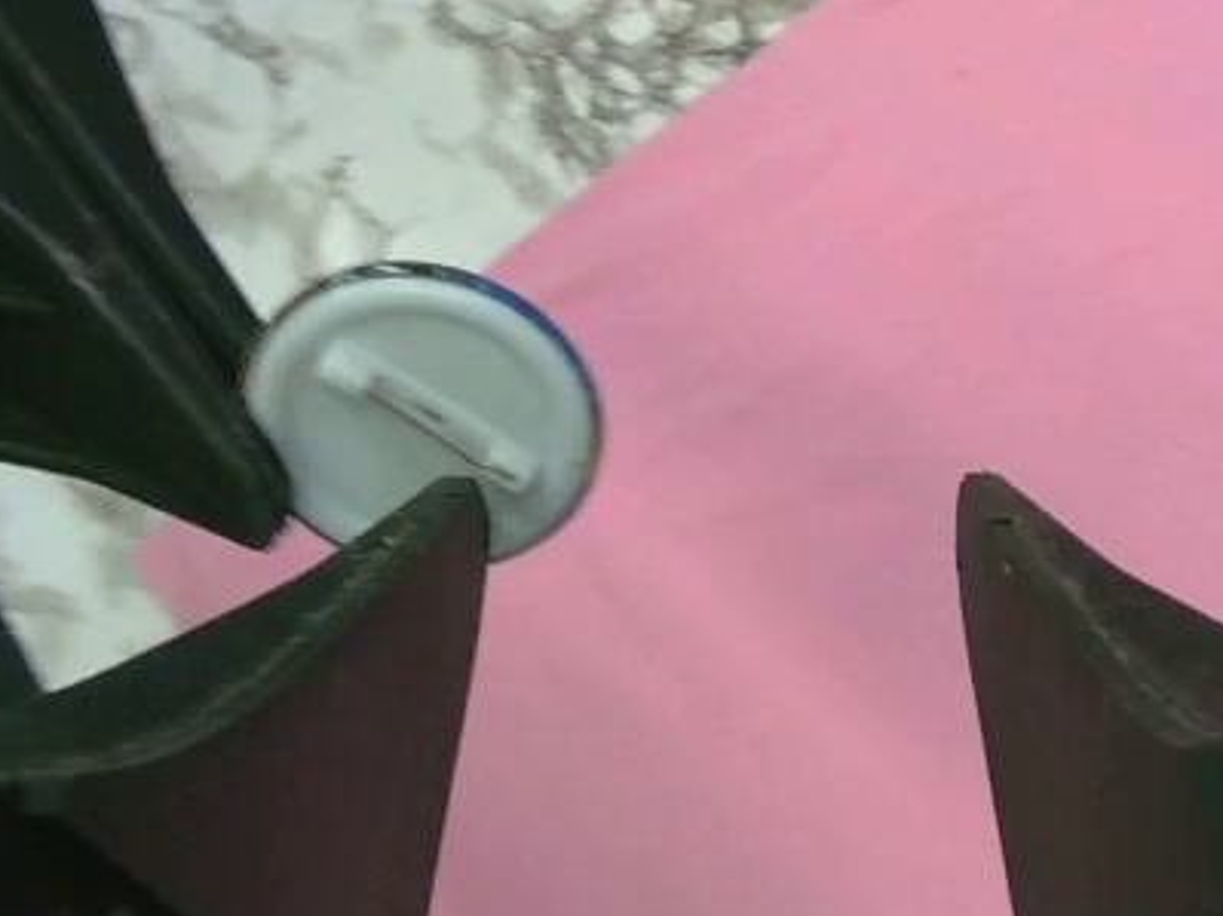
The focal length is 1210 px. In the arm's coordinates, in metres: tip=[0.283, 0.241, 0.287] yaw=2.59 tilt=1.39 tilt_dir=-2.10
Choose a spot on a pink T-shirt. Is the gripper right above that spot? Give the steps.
Pink T-shirt: at (1206, 188)
Going straight down, the gripper lands at: (869, 827)
Offset right in the picture ≈ 0.144 m
Offset up in the picture ≈ 0.230 m
Picture right, in the arm's axes = (cos(yaw), sin(yaw)) = (cos(2.59), sin(2.59)) = (-0.852, 0.524)
Picture up, in the arm's axes = (-sin(yaw), cos(yaw)) = (-0.524, -0.852)
Move = offset right × picture right + offset up × picture up = 0.144 × (-0.852, 0.524) + 0.230 × (-0.524, -0.852) = (-0.243, -0.121) m
New position = tip + move = (0.283, 0.241) + (-0.243, -0.121) = (0.040, 0.120) m
Length of the move = √((-0.243)² + (-0.121)²) = 0.271 m
Lined up (within 0.02 m)? 0.271 ≥ 0.02, so no
